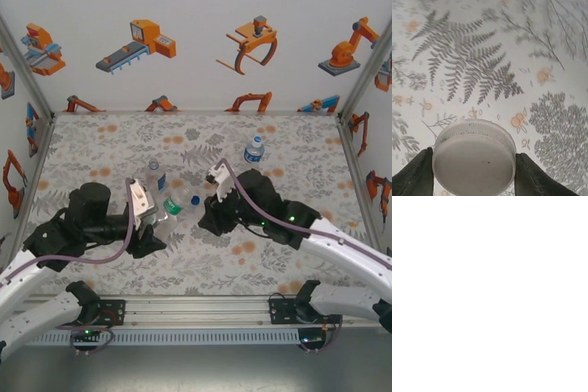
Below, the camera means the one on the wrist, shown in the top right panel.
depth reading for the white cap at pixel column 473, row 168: 0.137 m
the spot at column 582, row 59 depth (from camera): 0.348 m
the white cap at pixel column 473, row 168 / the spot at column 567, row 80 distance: 0.235 m
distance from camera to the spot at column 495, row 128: 0.140 m
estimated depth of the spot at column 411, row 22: 0.402 m
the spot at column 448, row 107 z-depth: 0.370 m
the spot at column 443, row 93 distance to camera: 0.375 m
